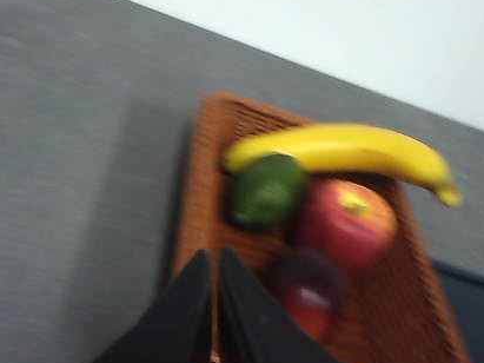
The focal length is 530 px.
Operator: Rotate the picture 90 degrees anticlockwise: which edge, top or bottom, is the basket seen at 396,335 now closer to?
Robot: Top.
Operator: If the green fruit seen at 267,189 slid straight toward the gripper, which way would it move across this image, right or left?
Robot: Left.
Operator: From the camera's view, is it false that the green fruit seen at 267,189 is to the right of the gripper?
Robot: No.
